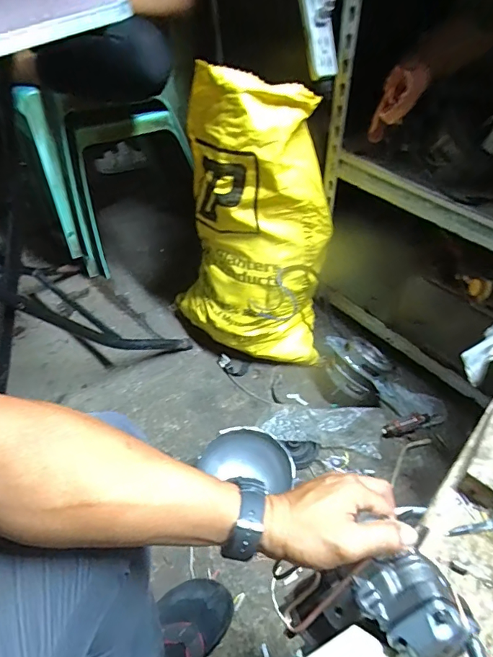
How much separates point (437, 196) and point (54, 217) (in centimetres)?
120.3

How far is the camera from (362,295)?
104.7cm

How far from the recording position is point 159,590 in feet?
2.389

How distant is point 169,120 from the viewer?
1.121m

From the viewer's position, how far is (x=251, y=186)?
0.784m

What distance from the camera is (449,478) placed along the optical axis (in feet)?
1.640

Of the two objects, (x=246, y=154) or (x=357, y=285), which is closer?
(x=246, y=154)

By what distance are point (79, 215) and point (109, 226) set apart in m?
0.226

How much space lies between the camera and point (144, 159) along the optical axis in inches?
70.11

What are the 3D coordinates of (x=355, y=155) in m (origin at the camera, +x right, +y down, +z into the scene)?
(0.219, -0.348, 0.863)

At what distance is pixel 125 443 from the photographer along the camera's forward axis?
1.128 feet

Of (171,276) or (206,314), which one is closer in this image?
(206,314)

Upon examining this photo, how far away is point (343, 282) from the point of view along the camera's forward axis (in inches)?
41.99

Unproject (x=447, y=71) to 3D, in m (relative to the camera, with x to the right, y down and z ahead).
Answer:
(0.346, -0.442, 0.738)

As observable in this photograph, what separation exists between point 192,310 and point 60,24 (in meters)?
0.632

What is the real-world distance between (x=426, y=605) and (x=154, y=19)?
108.3 cm

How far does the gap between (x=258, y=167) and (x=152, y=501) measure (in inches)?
23.43

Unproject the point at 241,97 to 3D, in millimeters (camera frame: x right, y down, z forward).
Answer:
(-9, -375, 698)

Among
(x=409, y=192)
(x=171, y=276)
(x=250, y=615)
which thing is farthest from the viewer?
(x=171, y=276)

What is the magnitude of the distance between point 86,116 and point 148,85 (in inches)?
8.06

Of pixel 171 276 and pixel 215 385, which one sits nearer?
pixel 215 385

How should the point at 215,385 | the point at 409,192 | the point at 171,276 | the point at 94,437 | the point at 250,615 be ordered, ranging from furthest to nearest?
the point at 171,276 → the point at 215,385 → the point at 409,192 → the point at 250,615 → the point at 94,437

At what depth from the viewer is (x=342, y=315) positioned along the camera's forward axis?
3.524 ft
